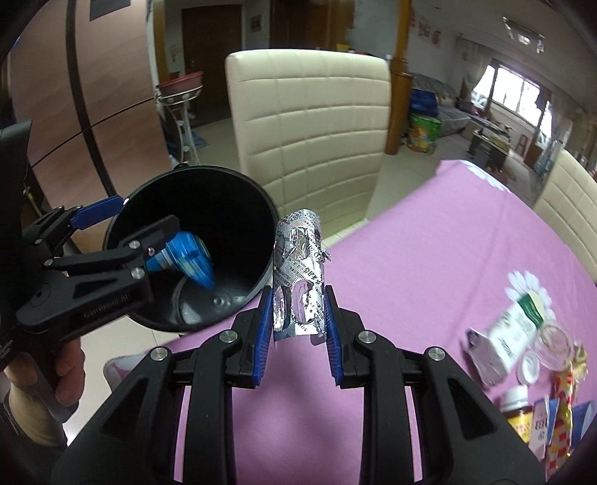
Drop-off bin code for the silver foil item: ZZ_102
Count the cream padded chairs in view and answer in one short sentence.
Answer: There are two cream padded chairs in view.
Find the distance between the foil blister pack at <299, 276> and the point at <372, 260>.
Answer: Approx. 14.9 cm
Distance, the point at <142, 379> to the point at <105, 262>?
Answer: Approx. 7.9 cm
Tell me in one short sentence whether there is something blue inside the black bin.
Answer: Yes, there is a blue item inside the black bin.
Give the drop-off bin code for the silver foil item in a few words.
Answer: Bin code ZZ_102
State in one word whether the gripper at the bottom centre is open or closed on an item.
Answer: Closed
